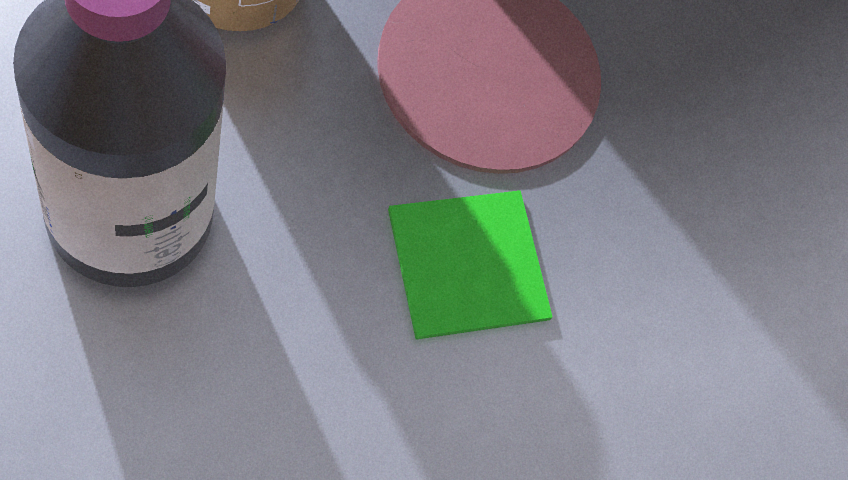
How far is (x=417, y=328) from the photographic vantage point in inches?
20.19

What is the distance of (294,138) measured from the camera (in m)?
0.54

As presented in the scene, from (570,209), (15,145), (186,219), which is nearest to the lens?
(186,219)

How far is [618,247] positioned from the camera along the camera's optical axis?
548 millimetres

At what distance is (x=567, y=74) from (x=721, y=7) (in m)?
0.09

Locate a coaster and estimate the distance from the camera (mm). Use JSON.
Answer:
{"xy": [490, 80], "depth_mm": 563}

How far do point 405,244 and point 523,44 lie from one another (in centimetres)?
11.2

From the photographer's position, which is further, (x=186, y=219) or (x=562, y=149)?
(x=562, y=149)

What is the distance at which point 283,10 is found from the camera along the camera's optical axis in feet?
1.80

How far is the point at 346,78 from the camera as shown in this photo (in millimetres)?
555

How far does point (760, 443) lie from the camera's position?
52.5cm

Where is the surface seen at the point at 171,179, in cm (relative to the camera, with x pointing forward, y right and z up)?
(42.5, -8.3, 2.0)

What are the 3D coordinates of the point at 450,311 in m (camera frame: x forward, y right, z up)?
(0.518, 0.011, -0.029)

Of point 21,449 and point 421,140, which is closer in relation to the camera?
point 21,449

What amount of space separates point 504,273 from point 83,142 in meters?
0.20

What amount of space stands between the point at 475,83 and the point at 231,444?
0.19 m

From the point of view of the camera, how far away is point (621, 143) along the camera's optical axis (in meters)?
0.57

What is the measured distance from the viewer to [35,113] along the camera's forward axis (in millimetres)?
396
